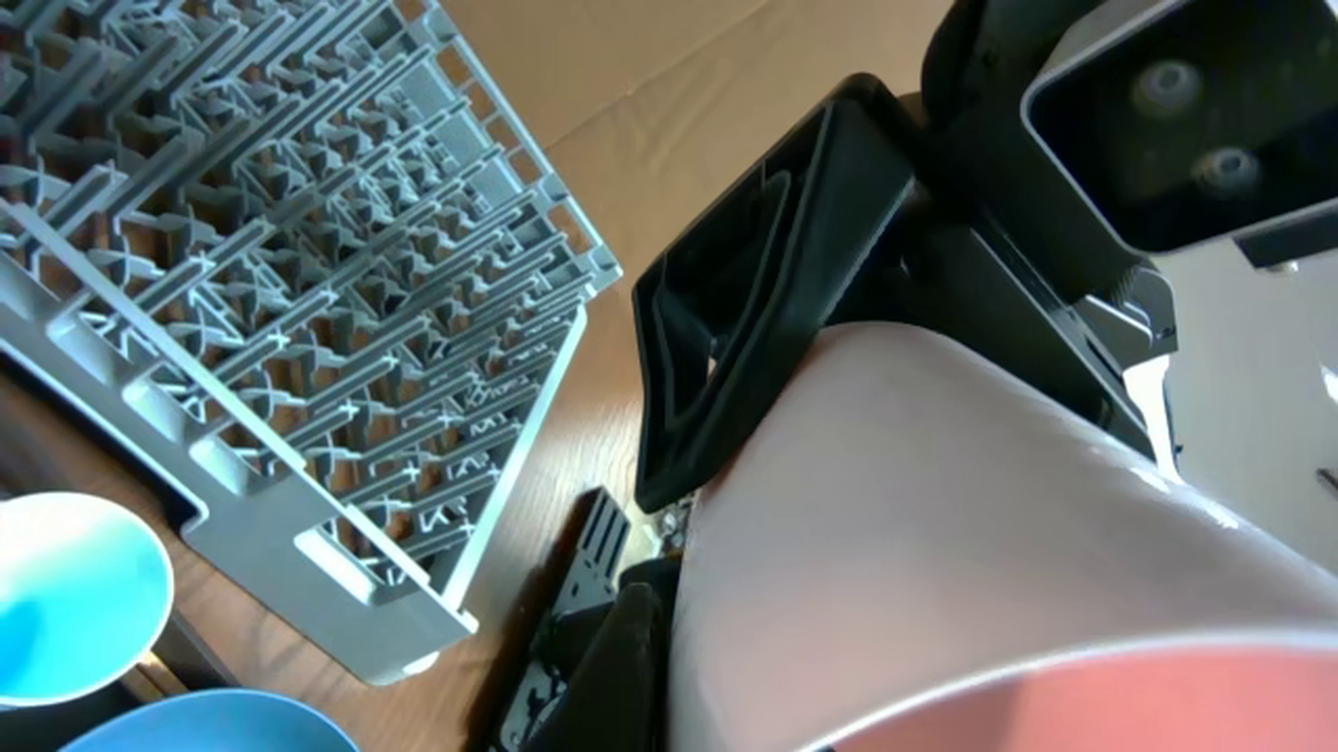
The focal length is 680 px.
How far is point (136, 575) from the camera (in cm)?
28.4
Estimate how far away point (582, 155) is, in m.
0.921
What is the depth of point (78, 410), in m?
0.348
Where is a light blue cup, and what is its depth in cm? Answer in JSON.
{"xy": [86, 567], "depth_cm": 28.7}
